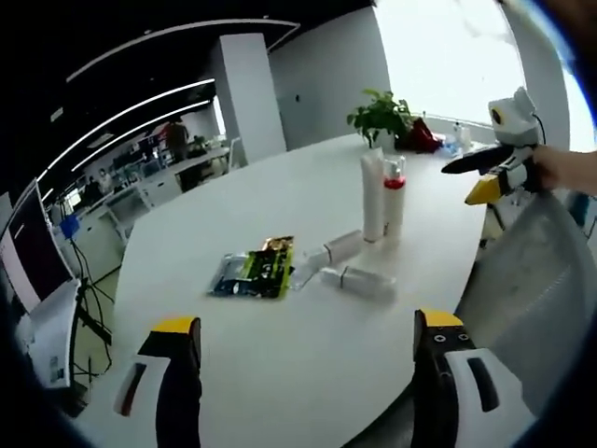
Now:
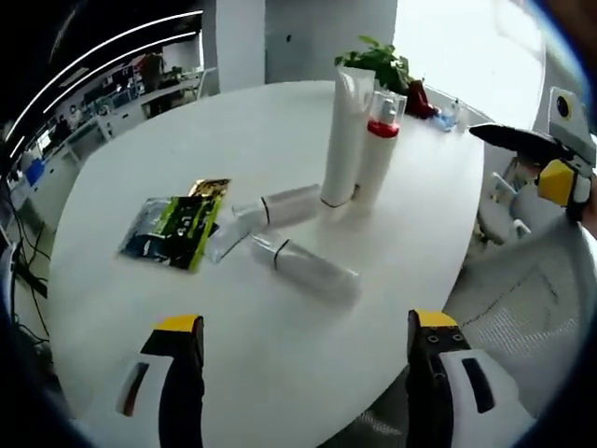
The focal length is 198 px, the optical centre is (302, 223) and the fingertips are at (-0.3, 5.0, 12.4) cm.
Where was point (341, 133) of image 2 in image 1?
[369, 193]
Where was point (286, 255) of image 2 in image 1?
[348, 277]
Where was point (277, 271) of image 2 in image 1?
[342, 289]
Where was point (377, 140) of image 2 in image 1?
[392, 192]
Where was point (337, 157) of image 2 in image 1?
[370, 208]
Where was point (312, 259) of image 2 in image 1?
[365, 276]
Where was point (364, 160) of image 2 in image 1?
[387, 207]
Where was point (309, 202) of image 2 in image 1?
[355, 242]
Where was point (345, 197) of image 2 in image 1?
[379, 234]
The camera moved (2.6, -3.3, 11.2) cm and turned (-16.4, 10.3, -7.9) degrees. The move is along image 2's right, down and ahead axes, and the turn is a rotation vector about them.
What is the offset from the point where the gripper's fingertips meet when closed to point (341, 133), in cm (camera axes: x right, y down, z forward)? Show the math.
In image 1: (369, 193)
Lens distortion: too large to triangulate
Depth by eye ≈ 16.3 cm
Right of the camera ≈ 3.5 cm
Down from the camera ≈ -8.1 cm
Offset = (right, down, depth) - fingertips = (3.5, -8.1, 16.3) - (-0.3, 5.0, 12.4) = (3.8, -13.1, 3.9) cm
Between the fingers? no
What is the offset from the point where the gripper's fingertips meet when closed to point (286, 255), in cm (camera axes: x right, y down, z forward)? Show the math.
In image 1: (348, 277)
Lens distortion: too large to triangulate
Depth by eye ≈ 19.3 cm
Right of the camera = (x - centre x) × depth / focal length = (286 - 302) × 19.3 / 198 = -1.6 cm
Down from the camera = (y - centre y) × depth / focal length = (255 - 223) × 19.3 / 198 = 3.1 cm
Offset = (right, down, depth) - fingertips = (-1.6, 3.1, 19.3) - (-0.3, 5.0, 12.4) = (-1.3, -1.9, 6.9) cm
Between the fingers? no
